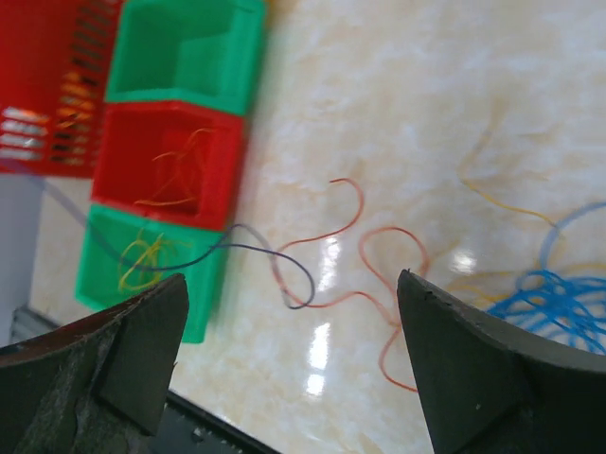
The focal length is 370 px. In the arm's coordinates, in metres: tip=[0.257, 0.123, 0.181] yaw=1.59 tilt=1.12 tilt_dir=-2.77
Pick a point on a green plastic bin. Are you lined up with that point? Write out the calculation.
Green plastic bin: pixel (192, 51)
Spot straight below the gripper: (424, 280)
Offset right in the picture ≈ -0.280 m
Offset up in the picture ≈ 0.289 m
Picture right, in the arm's axes = (cos(yaw), sin(yaw)) = (cos(1.59), sin(1.59)) = (-0.019, 1.000)
Picture up, in the arm's axes = (-sin(yaw), cos(yaw)) = (-1.000, -0.019)
Move = offset right · picture right + offset up · picture up = -0.280 · (-0.019, 1.000) + 0.289 · (-1.000, -0.019) = (-0.284, -0.285) m
New position = tip + move = (0.257, 0.123) + (-0.284, -0.285) = (-0.027, -0.162) m
Distance to move = √((-0.284)² + (-0.285)²) = 0.402 m
Lined up (within 0.02 m)? 0.402 ≥ 0.02, so no
